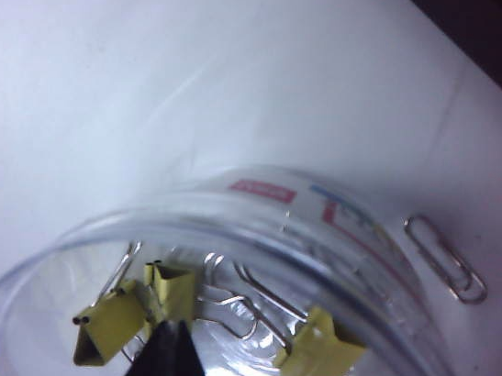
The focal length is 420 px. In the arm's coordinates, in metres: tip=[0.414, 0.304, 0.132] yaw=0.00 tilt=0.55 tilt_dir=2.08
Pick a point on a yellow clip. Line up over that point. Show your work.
Yellow clip: at (110, 322)
Spot straight below the gripper: (220, 275)
Offset right in the picture ≈ -0.029 m
Offset up in the picture ≈ -0.013 m
Picture right, in the arm's axes = (cos(yaw), sin(yaw)) = (cos(0.00), sin(0.00)) = (1.000, 0.000)
Picture up, in the arm's axes = (-sin(yaw), cos(yaw)) = (0.000, 1.000)
Move = offset right × picture right + offset up × picture up = -0.029 × (1.000, 0.000) + (-0.013) × (0.000, 1.000) = (-0.029, -0.013) m
New position = tip + move = (0.414, 0.304) + (-0.029, -0.013) = (0.385, 0.291) m
Length of the move = √((-0.029)² + (-0.013)²) = 0.032 m
Lined up to begin with (within 0.02 m)? 0.032 ≥ 0.02, so no
